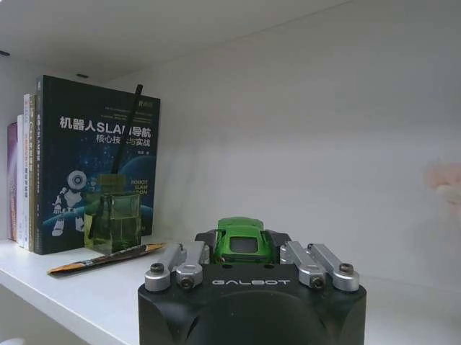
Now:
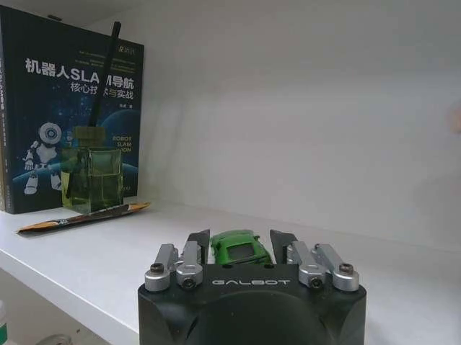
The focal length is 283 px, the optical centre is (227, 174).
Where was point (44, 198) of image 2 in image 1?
[68, 239]
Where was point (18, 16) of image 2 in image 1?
[57, 83]
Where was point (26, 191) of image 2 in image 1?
[53, 233]
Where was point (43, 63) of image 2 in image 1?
[74, 119]
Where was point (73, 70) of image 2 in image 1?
[99, 124]
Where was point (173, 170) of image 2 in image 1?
[186, 211]
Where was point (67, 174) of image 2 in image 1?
[90, 217]
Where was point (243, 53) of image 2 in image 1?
[249, 108]
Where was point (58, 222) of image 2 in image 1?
[84, 264]
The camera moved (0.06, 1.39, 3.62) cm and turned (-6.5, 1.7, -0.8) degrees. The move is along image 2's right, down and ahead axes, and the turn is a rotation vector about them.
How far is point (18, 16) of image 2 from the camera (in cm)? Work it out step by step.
Same point in image 1: (57, 83)
Lens distortion: small
Without the rotation = (57, 83) rotated by (6.5, -1.7, 0.8) degrees = (39, 41)
Shift in y = 41 - 16 = 25 px
Pixels from centre = 41 - 174 = -133 px
Depth = (focal length · move down - pixels from centre · move ahead) / shift = (283 · 1.39 - (-133) · 3.62) / 25 = (393.37 - (-481.46)) / 25 = 874.83 / 25 = 35.0 cm
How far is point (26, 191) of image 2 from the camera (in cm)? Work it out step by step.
Same point in image 1: (53, 233)
Lens distortion: small
Without the rotation = (53, 233) rotated by (6.5, -1.7, 0.8) degrees = (44, 198)
Shift in x = 44 - 26 = 18 px
Pixels from centre = 44 - 227 = -183 px
Depth = (focal length · move right - pixels from centre · move ahead) / shift = (283 · 0.06 - (-183) · 3.62) / 18 = (16.98 - (-662.46)) / 18 = 679.44 / 18 = 37.7 cm
